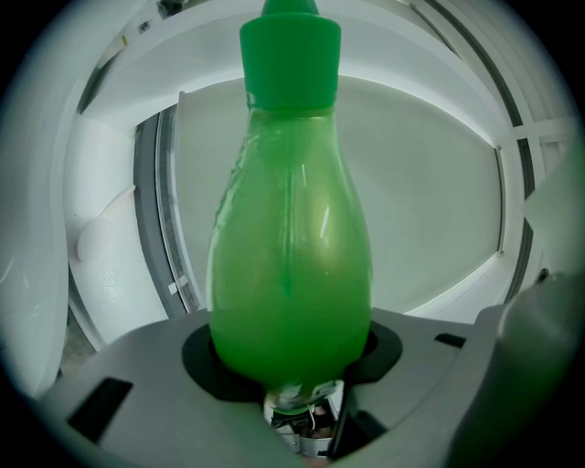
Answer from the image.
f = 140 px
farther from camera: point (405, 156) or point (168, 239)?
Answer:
point (168, 239)
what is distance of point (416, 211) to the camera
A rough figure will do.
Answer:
181 mm
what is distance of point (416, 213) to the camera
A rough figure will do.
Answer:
181 mm
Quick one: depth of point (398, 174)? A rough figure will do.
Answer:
173 mm
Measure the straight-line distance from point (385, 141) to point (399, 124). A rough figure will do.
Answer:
56 mm
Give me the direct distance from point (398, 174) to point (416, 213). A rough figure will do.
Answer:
71 mm
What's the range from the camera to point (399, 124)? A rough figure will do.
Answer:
162 mm
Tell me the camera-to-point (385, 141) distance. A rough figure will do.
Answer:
167 mm
